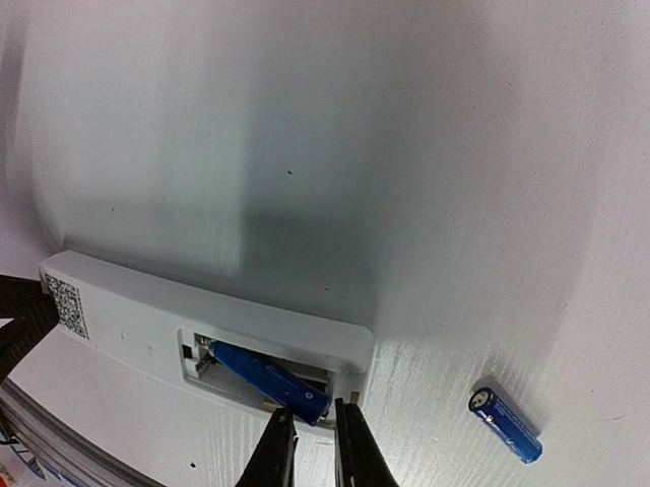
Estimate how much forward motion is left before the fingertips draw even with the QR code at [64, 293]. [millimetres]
39 millimetres
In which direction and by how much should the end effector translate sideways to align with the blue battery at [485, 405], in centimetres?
6 centimetres right
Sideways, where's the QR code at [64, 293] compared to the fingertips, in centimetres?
11 centimetres left
